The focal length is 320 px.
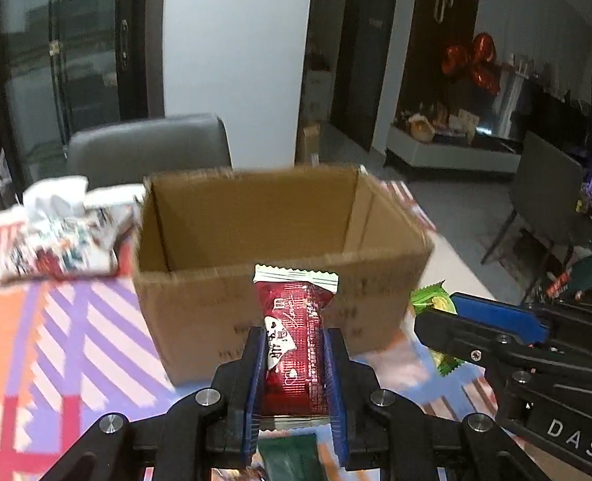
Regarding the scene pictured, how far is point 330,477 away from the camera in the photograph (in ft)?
0.73

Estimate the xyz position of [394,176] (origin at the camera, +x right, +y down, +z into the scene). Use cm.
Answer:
(81.1, -53.4, 252.8)

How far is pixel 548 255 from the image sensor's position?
1.23m

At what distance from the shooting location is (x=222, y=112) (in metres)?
1.30

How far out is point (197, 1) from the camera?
3.156 ft

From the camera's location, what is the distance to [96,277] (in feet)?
1.25

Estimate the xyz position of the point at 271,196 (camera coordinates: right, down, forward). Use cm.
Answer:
(-2.6, -4.8, 34.4)

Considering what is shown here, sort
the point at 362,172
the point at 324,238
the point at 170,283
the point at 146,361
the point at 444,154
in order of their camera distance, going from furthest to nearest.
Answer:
the point at 444,154 > the point at 324,238 > the point at 362,172 > the point at 146,361 > the point at 170,283

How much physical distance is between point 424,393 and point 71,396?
1.228 ft

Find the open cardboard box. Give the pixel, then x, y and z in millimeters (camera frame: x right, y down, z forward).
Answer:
(229,305), at (-47, 46, 221)

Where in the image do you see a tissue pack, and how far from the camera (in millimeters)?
[63, 230], 364 millimeters

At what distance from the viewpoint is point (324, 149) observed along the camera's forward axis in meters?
2.86

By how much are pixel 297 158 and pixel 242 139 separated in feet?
1.05

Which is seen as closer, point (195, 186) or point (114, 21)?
point (195, 186)

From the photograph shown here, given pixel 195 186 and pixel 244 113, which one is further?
pixel 244 113

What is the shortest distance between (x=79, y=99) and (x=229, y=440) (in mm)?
1572

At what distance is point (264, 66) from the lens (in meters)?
1.23

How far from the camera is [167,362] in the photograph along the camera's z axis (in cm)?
24.8

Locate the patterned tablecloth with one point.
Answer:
[11, 345]

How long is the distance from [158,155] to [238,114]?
2.594ft

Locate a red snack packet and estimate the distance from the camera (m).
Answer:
[296, 345], 0.114 m
